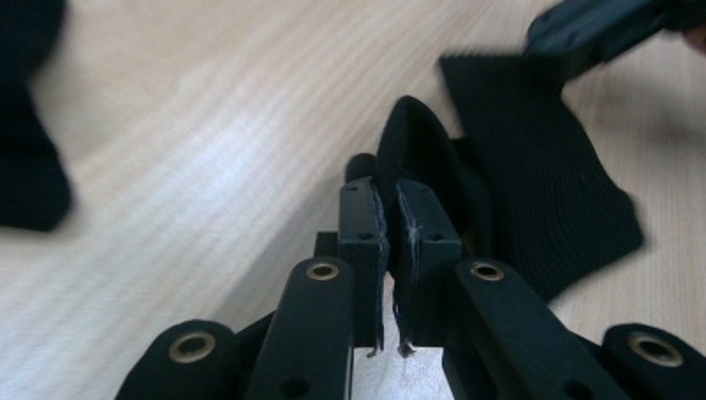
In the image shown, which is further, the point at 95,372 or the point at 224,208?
the point at 224,208

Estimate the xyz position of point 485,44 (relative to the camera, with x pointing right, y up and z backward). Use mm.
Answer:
(80, 93, -230)

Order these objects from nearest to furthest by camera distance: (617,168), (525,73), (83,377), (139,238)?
(83,377) < (139,238) < (525,73) < (617,168)

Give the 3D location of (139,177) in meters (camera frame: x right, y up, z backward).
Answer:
(-0.072, 0.008, -0.127)

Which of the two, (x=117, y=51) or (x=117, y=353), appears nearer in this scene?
(x=117, y=353)

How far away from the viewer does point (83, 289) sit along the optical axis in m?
0.105

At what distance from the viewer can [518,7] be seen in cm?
27.0

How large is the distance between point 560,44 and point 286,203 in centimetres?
11.0

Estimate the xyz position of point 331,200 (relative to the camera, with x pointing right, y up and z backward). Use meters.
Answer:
(-0.008, 0.000, -0.143)

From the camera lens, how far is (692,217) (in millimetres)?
193

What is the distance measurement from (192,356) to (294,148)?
0.343ft

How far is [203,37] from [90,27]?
4.4cm

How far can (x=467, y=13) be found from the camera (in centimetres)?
24.6

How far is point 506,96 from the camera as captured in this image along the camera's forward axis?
145 mm

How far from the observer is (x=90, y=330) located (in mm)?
100

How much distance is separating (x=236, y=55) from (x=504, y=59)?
0.374 ft

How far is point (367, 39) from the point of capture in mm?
203

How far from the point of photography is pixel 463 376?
69mm

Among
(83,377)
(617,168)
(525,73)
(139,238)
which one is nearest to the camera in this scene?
(83,377)

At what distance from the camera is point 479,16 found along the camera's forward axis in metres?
0.248

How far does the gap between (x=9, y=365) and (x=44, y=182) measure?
0.051m

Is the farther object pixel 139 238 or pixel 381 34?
pixel 381 34

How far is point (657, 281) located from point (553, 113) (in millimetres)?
86
